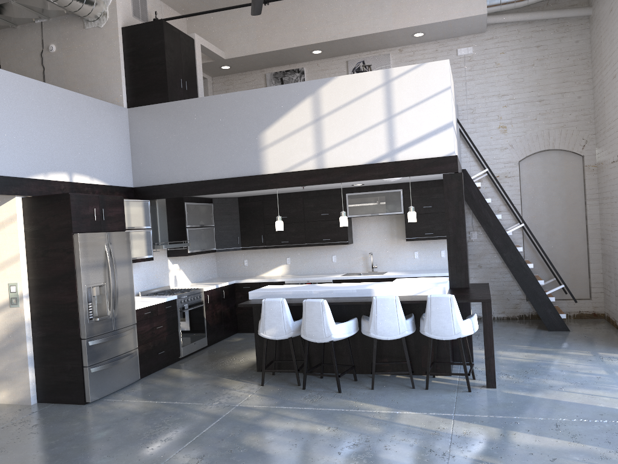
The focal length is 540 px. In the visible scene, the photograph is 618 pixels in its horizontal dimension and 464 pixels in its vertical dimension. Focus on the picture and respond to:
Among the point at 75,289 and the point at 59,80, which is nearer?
the point at 75,289

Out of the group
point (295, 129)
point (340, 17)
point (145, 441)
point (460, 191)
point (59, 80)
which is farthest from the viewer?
point (340, 17)

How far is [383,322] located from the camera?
533 cm

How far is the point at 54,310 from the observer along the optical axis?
18.3 feet

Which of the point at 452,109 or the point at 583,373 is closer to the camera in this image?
the point at 583,373

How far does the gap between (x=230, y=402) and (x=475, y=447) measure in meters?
2.44

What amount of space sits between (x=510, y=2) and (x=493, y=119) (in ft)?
5.63

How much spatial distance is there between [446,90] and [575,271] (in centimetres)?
405

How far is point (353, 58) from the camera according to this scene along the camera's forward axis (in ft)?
30.2

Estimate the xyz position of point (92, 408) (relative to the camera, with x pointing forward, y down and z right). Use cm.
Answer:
(538, 169, -217)

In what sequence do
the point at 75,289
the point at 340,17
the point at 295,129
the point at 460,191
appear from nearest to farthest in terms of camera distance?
the point at 75,289 → the point at 460,191 → the point at 295,129 → the point at 340,17

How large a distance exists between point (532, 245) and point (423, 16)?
3937mm

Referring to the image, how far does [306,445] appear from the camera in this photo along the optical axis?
412 cm

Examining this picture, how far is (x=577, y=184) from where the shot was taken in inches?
327

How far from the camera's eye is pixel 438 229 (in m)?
8.18

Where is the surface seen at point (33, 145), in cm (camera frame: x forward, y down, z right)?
(583, -103, -300)

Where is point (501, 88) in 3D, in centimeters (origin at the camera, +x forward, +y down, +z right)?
(852, -241, 307)

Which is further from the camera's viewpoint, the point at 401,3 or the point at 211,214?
the point at 211,214

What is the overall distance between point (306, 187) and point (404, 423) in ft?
14.3

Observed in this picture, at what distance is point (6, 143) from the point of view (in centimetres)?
550

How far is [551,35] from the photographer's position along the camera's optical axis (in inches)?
325

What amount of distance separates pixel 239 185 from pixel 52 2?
3344 millimetres

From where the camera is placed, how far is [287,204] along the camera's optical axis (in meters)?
8.91
